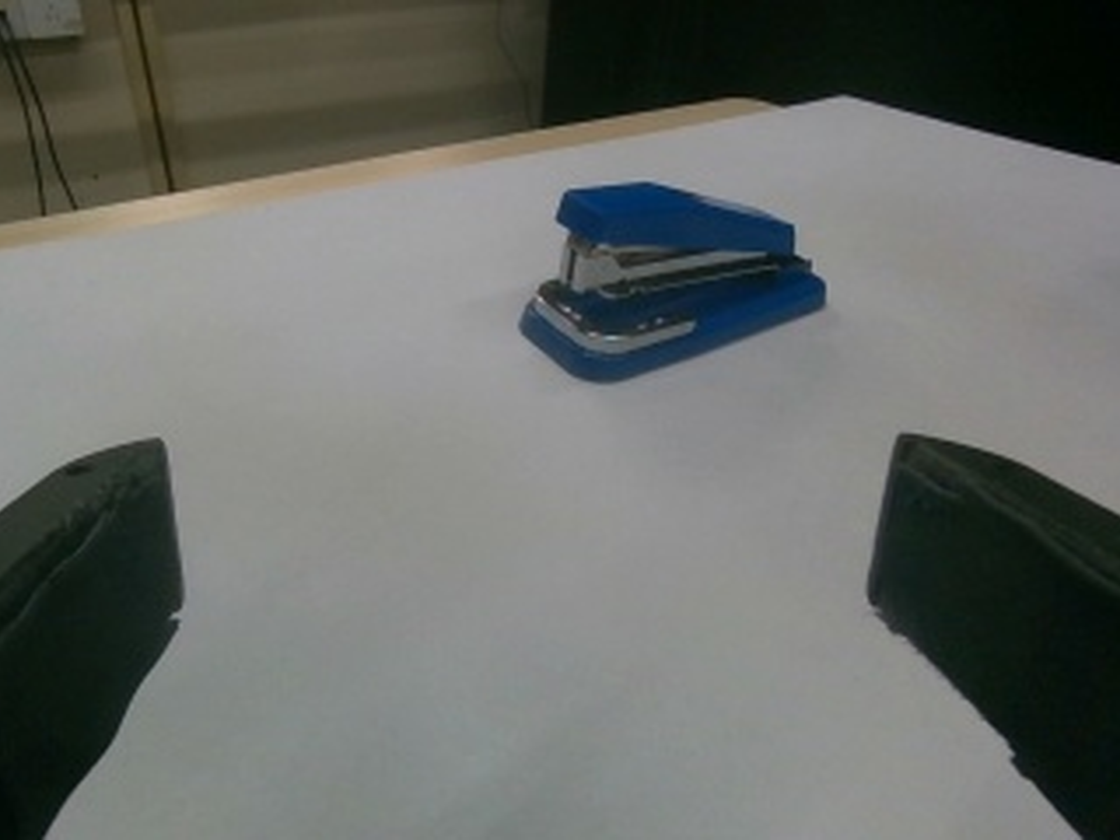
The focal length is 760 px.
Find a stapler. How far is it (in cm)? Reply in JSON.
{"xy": [687, 274], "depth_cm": 30.1}
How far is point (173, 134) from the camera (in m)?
1.423
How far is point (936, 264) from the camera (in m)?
0.372
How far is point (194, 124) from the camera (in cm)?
143.8
